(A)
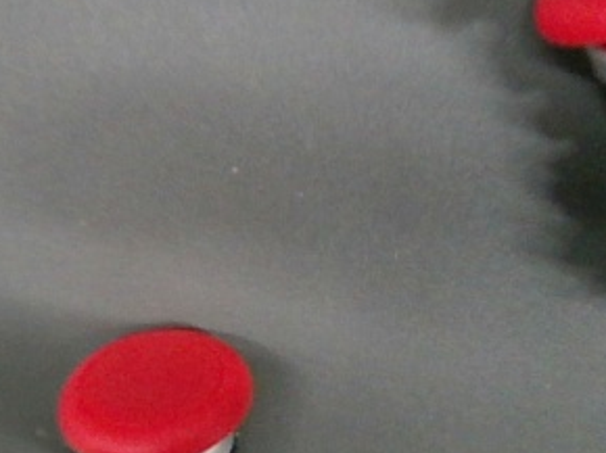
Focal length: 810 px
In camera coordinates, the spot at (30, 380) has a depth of 0.175 m.
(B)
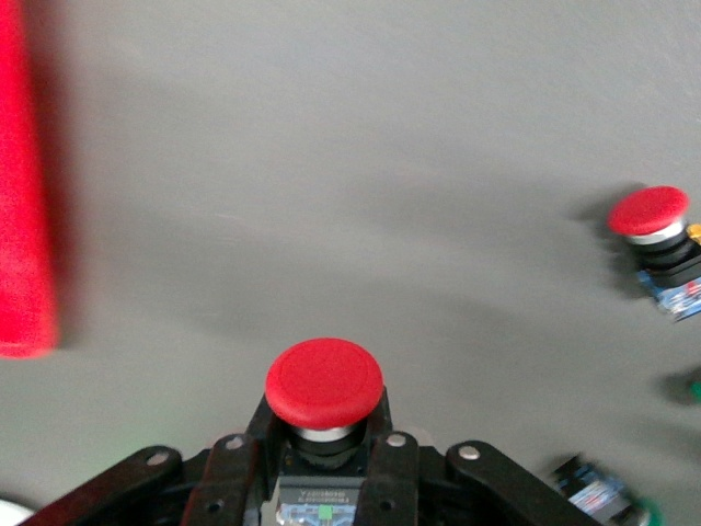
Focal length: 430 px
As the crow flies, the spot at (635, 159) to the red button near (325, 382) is 0.230 m.
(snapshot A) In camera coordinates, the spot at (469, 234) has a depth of 0.171 m.
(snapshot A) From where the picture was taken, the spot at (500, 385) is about 0.186 m away.
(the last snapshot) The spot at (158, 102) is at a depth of 0.265 m.
